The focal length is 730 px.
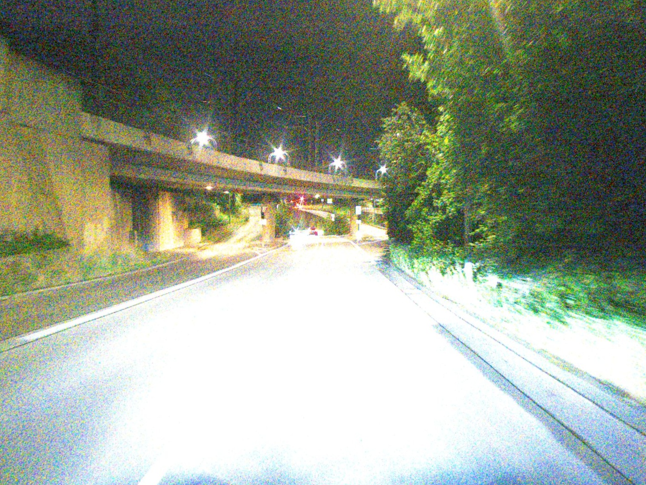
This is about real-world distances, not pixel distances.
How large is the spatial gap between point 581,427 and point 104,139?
29.7m

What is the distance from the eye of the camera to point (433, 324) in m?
13.1

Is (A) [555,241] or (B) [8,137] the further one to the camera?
(B) [8,137]

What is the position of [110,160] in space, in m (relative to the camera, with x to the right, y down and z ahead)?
(-9.73, -3.55, 34.01)

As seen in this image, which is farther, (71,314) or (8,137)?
(8,137)

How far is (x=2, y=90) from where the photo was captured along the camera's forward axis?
2321 centimetres

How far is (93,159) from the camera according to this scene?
106 feet

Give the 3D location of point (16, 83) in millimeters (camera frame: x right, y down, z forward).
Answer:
(-9996, -4933, 24384)

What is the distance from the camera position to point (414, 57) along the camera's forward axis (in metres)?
12.6

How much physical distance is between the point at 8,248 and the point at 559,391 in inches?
758

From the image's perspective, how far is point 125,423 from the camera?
20.3ft

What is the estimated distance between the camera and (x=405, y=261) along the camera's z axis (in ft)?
99.9

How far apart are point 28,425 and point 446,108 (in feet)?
30.6

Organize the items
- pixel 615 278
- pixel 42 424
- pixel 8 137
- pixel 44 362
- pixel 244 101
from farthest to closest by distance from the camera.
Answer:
pixel 244 101, pixel 8 137, pixel 615 278, pixel 44 362, pixel 42 424

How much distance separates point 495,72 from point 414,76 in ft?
8.24

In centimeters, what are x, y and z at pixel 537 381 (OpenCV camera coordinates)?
(233, 144, 791)

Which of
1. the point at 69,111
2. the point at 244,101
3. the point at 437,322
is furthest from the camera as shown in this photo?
the point at 244,101

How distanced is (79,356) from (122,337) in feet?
5.46

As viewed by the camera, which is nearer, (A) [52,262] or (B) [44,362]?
(B) [44,362]

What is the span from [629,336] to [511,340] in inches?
161

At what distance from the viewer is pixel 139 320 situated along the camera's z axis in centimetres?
1360

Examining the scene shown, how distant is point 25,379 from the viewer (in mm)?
8114

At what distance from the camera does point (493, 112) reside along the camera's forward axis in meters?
11.2
